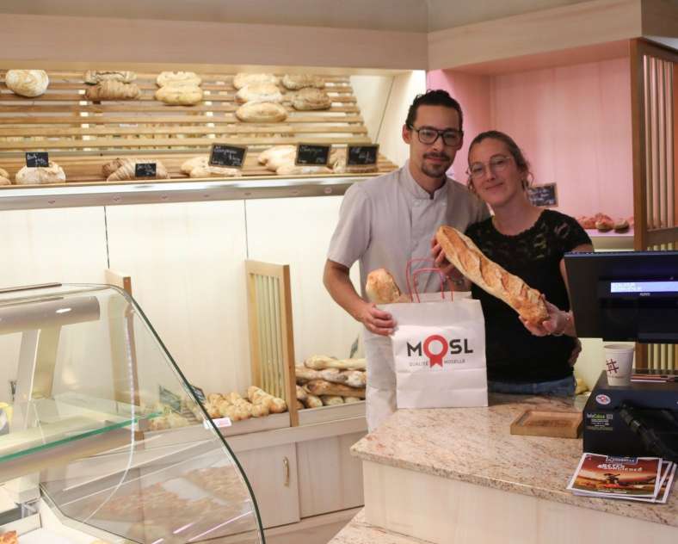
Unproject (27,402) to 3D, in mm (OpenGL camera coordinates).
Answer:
(-632, -264, -1604)

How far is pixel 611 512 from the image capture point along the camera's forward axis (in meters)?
1.61

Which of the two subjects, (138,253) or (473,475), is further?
(138,253)

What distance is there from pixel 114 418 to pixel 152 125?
2.31m

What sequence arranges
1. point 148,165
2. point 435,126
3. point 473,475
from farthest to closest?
point 148,165
point 435,126
point 473,475

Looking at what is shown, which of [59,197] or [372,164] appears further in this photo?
[372,164]

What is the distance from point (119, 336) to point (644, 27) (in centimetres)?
259

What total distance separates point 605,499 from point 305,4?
2.72m

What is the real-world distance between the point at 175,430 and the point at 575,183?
318 centimetres

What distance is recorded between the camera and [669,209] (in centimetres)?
371

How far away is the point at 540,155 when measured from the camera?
14.1ft

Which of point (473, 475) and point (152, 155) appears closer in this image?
point (473, 475)

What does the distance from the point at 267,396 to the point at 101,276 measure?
0.93 m

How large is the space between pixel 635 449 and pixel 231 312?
2468 millimetres

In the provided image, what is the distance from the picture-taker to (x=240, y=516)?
5.03 feet

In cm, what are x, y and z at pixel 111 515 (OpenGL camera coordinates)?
(-46, -49, -160)

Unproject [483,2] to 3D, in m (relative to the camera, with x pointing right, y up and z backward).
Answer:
(0.69, 1.29, -3.79)

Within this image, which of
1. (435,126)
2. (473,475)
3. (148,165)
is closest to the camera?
(473,475)

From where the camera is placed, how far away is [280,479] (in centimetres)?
352

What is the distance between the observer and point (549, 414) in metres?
2.11

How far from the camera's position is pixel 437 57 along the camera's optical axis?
3.74m

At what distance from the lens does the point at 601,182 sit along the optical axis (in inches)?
163

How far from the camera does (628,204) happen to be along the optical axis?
4062 mm
